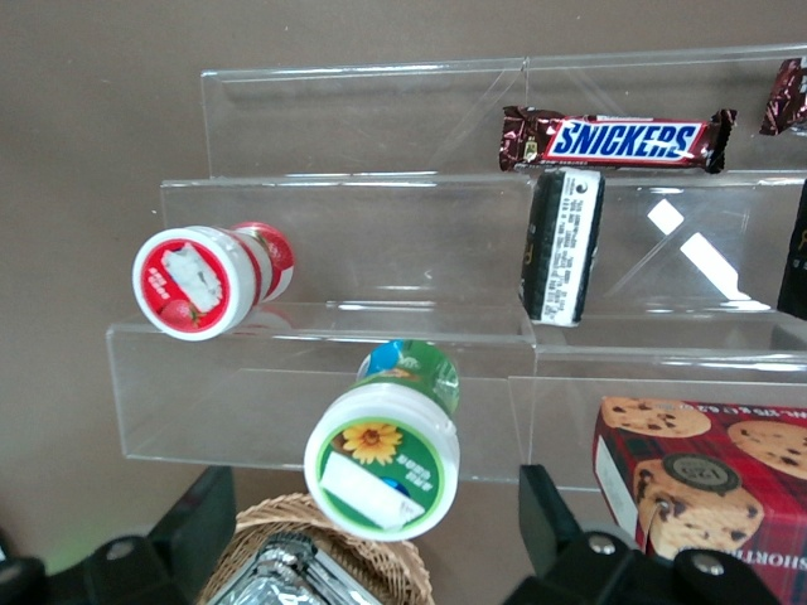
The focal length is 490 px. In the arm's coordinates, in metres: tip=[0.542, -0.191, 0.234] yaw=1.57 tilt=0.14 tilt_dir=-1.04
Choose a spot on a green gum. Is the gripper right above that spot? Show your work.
Green gum: at (382, 456)
Going straight down, the gripper lands at: (384, 453)
Offset right in the picture ≈ 0.000 m
Offset up in the picture ≈ -0.001 m
Picture right, in the arm's axes = (cos(yaw), sin(yaw)) = (cos(1.57), sin(1.57)) = (0.001, 1.000)
Picture up, in the arm's axes = (-sin(yaw), cos(yaw)) = (-1.000, 0.001)
Move = offset right × picture right + offset up × picture up = 0.000 × (0.001, 1.000) + (-0.001) × (-1.000, 0.001) = (0.001, 0.000) m
Target = tip + move = (0.542, -0.191) + (0.001, 0.000) = (0.543, -0.191) m
Length of the move = √(0.001² + 0.000²) = 0.001 m
Lined up (within 0.02 m)? 0.001 < 0.02, so yes
